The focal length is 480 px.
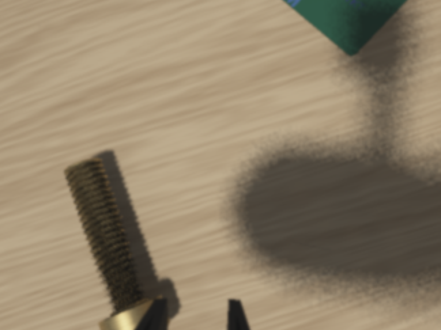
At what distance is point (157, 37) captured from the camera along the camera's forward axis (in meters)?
0.269

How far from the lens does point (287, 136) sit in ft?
0.819

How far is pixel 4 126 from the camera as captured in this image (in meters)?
0.280

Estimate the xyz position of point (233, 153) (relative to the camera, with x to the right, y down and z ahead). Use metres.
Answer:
(0.007, -0.006, 0.254)

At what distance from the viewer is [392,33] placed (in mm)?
245

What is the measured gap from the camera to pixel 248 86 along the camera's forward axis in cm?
25.7

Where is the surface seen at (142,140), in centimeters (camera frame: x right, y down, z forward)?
(-4.2, -1.4, 26.4)

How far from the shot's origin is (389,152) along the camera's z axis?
0.239 metres

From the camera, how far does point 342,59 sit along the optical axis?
24.8 centimetres

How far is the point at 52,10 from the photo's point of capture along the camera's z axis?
0.930 ft

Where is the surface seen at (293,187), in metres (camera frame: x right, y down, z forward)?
(0.038, 0.011, 0.246)

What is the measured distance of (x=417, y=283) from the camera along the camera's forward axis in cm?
23.1
